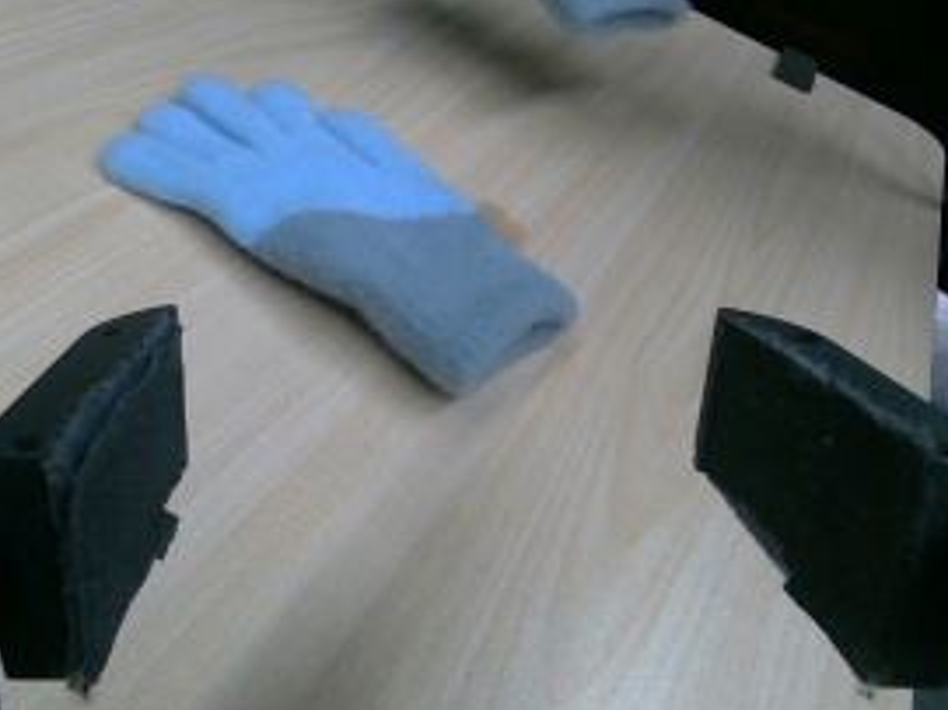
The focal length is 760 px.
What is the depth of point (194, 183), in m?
0.205
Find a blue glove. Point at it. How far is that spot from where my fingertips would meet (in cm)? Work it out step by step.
Where the fingertips would meet: pixel (442, 358), depth ≈ 11.4 cm
Blue glove: pixel (299, 176), depth ≈ 21.5 cm
Forward = object depth − fingertip depth = 21.5 − 11.4 = 10.1 cm
Right of the fingertips ≈ -3.2 cm
Down from the fingertips ≈ -4.5 cm
Total distance = √(forward² + right² + down²) = √(10.1² + (-3.2)² + (-4.5)²) = 11.5 cm
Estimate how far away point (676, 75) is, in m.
0.361
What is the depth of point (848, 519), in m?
0.074
